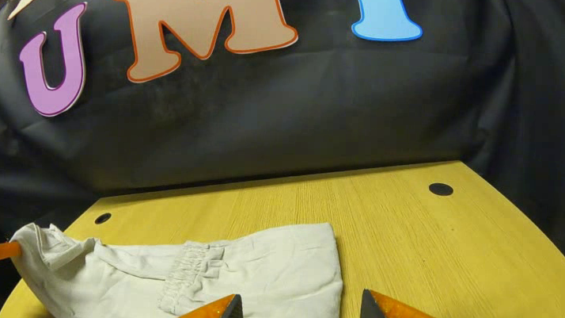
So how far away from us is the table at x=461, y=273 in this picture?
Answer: 25.7 cm.
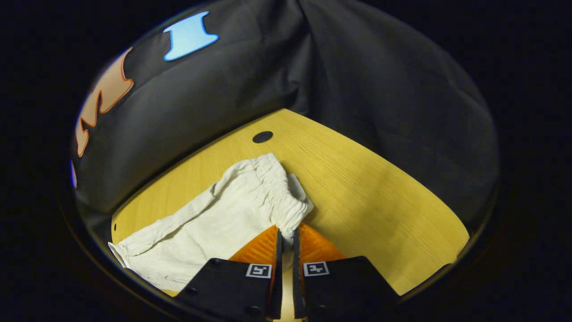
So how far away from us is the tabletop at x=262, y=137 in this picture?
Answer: 34.8 cm.
